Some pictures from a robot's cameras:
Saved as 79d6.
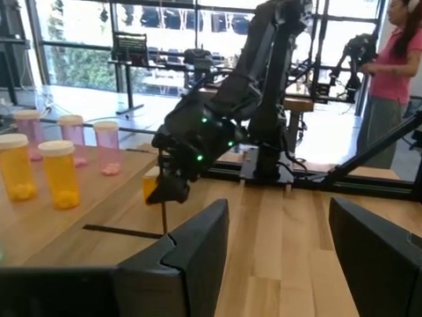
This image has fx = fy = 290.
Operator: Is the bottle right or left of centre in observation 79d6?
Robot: left
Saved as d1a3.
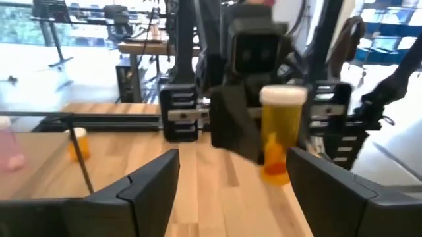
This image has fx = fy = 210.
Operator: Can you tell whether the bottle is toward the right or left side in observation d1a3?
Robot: left
